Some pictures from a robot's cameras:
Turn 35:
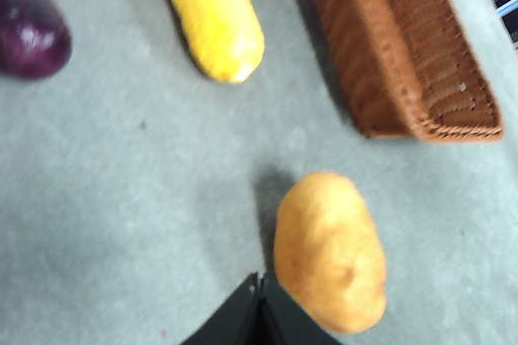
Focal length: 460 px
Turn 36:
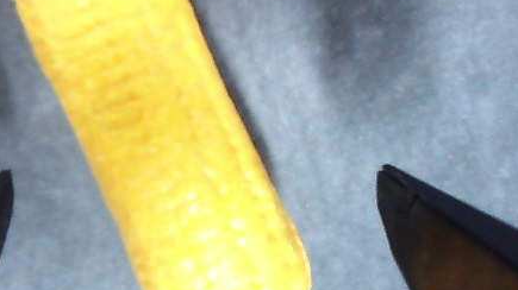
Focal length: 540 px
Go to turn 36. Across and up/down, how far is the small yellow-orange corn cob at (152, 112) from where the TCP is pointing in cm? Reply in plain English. It needs 1.0 cm left and 2.0 cm up.
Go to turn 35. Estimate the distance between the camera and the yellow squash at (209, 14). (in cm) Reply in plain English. Somewhere near 27.4 cm.
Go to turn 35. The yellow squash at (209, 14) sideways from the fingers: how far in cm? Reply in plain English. I'd say 2.9 cm left.
